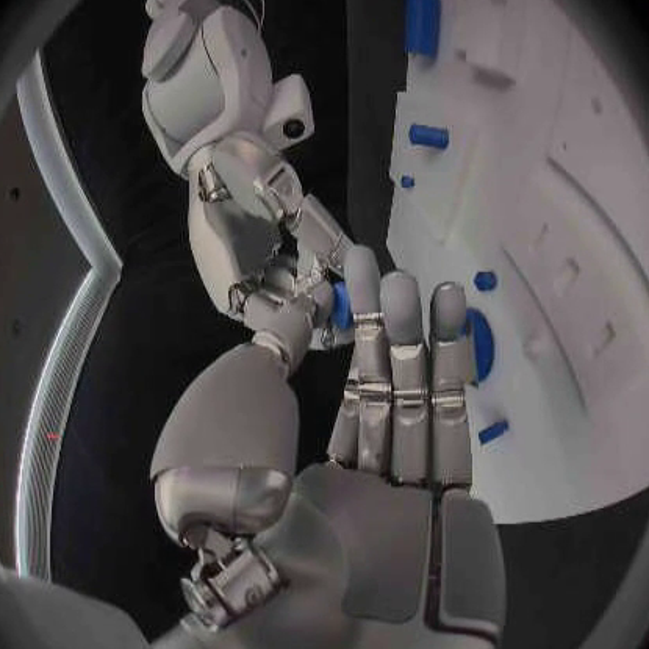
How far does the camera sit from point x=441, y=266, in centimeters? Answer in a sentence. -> The distance from the camera to point x=441, y=266 is 21.1 cm.
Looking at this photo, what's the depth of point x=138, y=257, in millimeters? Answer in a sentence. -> From where the picture was taken, point x=138, y=257 is about 1299 mm away.
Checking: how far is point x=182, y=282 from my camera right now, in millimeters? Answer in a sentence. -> Looking through the camera, point x=182, y=282 is about 1077 mm away.
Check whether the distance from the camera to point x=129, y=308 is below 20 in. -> no
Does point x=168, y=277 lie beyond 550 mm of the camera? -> yes
